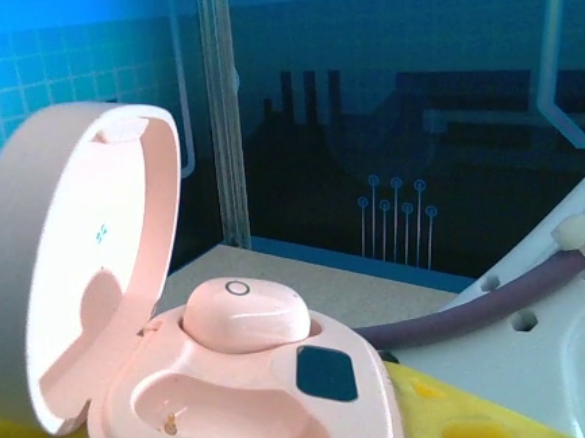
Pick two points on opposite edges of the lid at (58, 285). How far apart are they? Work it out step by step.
Physical size ≈ 3.6 cm
Edges: (27, 422), (100, 104)
Apparent size = √((100 − 27)² + (422 − 104)²) = 326 px
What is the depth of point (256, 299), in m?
0.085
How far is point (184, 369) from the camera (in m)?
0.074
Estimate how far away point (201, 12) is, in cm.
86.7
